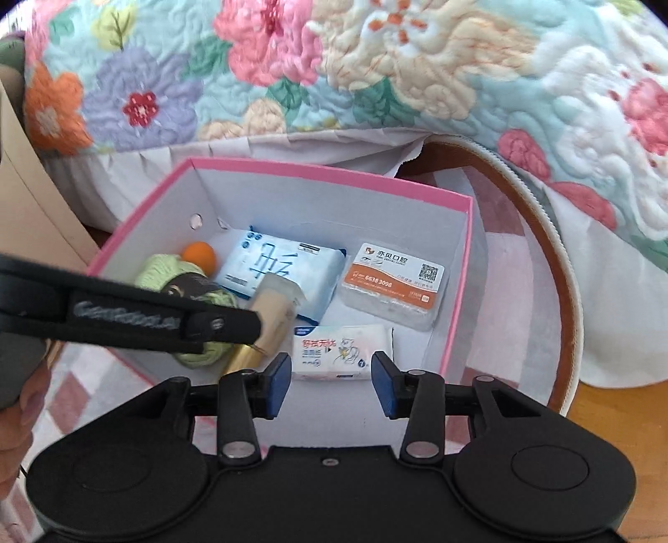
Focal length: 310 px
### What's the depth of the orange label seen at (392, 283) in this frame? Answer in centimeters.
25.6 centimeters

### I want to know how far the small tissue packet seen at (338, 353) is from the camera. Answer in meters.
0.242 meters

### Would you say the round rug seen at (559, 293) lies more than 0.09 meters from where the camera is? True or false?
true

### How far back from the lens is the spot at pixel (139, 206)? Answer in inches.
9.7 inches

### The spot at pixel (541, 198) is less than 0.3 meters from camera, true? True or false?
true

